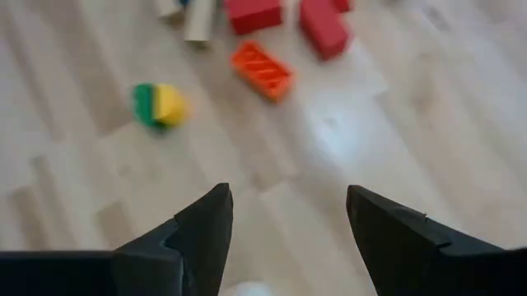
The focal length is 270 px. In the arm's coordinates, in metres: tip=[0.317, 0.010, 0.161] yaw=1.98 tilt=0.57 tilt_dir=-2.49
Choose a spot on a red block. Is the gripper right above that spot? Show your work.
Red block: at (255, 15)
Spot straight below the gripper: (304, 200)
Gap right in the picture ≈ -0.045 m
Gap up in the picture ≈ 0.192 m
Picture right, in the arm's axes = (cos(yaw), sin(yaw)) = (cos(1.98), sin(1.98)) = (-0.398, 0.917)
Picture up, in the arm's axes = (-sin(yaw), cos(yaw)) = (-0.917, -0.398)
Move = gap right * picture right + gap up * picture up = -0.045 * (-0.398, 0.917) + 0.192 * (-0.917, -0.398) = (-0.158, -0.118) m
Goal = tip + move = (0.317, 0.010) + (-0.158, -0.118) = (0.159, -0.108) m
Length of the move = sqrt((-0.158)^2 + (-0.118)^2) = 0.197 m
Lined up (within 0.02 m)? 0.197 >= 0.02, so no
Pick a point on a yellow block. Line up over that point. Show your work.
Yellow block: at (169, 102)
Spot straight below the gripper: (304, 200)
Gap right in the picture ≈ -0.134 m
Gap up in the picture ≈ 0.097 m
Picture right, in the arm's axes = (cos(yaw), sin(yaw)) = (cos(1.98), sin(1.98)) = (-0.398, 0.917)
Picture up, in the arm's axes = (-sin(yaw), cos(yaw)) = (-0.917, -0.398)
Move = gap right * picture right + gap up * picture up = -0.134 * (-0.398, 0.917) + 0.097 * (-0.917, -0.398) = (-0.036, -0.161) m
Goal = tip + move = (0.317, 0.010) + (-0.036, -0.161) = (0.281, -0.151) m
Length of the move = sqrt((-0.036)^2 + (-0.161)^2) = 0.165 m
Lined up before the move (within 0.02 m)? 0.165 >= 0.02, so no
